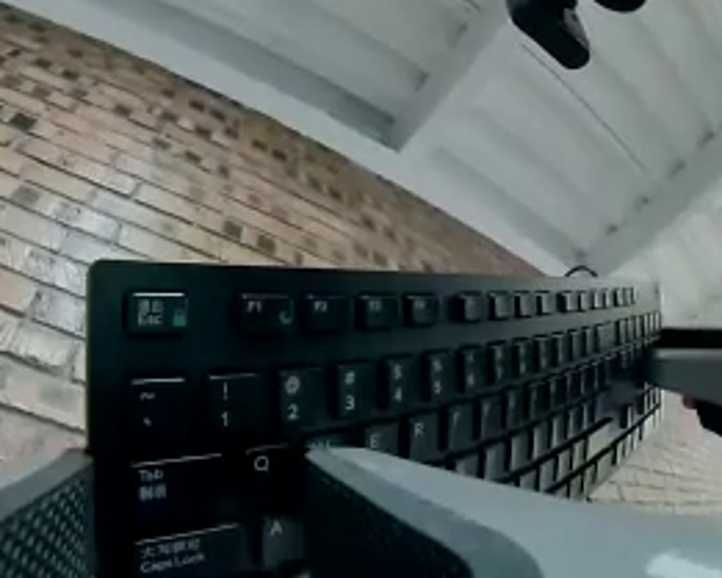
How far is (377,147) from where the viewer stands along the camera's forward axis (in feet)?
5.071

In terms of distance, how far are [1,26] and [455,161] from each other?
5.987 feet

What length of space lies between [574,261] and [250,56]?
7.182 feet

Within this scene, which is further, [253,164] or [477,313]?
[253,164]

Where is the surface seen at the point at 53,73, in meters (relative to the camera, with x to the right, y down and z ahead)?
(-0.653, -0.492, 0.684)

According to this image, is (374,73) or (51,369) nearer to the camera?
(51,369)

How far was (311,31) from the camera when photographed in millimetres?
1411

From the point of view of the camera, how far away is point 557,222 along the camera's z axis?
2353mm

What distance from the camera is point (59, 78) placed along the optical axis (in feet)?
2.251

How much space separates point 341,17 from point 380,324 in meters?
1.619

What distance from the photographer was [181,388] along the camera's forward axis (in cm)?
9.1

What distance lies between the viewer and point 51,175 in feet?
1.781

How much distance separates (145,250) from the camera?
59.5 cm

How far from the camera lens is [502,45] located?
1404mm

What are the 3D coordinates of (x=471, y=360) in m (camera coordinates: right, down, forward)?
(0.037, 0.024, 0.146)

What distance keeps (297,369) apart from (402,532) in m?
0.049

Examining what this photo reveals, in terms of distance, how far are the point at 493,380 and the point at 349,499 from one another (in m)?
0.084

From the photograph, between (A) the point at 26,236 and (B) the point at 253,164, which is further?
(B) the point at 253,164

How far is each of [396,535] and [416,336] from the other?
6.8 cm

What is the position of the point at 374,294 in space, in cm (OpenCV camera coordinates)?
(0.4, 0.2, 12.5)

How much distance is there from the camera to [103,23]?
3.041 feet

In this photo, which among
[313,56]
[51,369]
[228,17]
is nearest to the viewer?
[51,369]

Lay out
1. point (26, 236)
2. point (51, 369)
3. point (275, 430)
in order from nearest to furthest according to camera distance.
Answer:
point (275, 430) → point (51, 369) → point (26, 236)
